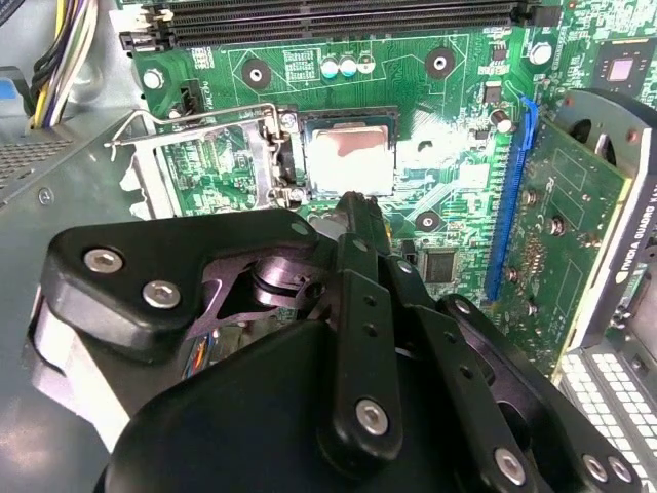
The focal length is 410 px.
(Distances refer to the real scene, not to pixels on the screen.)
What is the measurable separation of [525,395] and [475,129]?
12.0 cm

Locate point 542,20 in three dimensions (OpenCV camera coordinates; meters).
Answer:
(0.072, -0.075, 0.135)

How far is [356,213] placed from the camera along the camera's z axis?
0.15 metres

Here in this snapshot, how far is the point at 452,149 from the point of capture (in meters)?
0.18

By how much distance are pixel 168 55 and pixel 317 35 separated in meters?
0.06

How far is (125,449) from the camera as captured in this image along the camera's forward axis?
0.169 feet

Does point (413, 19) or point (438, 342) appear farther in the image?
point (413, 19)

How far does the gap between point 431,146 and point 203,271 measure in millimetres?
133

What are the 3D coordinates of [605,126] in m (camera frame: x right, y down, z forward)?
(0.087, -0.037, 0.125)

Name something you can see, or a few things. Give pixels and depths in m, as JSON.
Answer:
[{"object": "green circuit-patterned motherboard", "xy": [452, 82], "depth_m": 0.168}, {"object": "thin square silvery-grey metal cpu", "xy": [349, 159], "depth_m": 0.181}]

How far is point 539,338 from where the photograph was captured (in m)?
0.17

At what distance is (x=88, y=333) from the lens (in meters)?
0.07

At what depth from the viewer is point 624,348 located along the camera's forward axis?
238 mm

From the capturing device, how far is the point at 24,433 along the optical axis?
0.12 m

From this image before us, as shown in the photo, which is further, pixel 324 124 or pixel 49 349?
pixel 324 124

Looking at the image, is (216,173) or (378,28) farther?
(216,173)

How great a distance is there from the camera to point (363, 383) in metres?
0.07

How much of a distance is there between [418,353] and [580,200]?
0.09m
